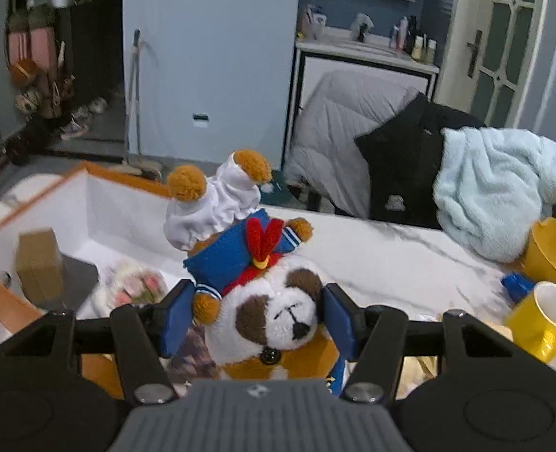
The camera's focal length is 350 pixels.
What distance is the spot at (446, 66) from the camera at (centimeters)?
I'd say 155.6 centimeters.
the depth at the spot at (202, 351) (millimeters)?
Around 334 millimeters.
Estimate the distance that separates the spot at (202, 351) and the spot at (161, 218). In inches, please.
6.8 inches or so.
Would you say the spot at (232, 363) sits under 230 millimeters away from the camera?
Yes
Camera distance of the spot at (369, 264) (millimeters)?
Close to 502 millimeters.
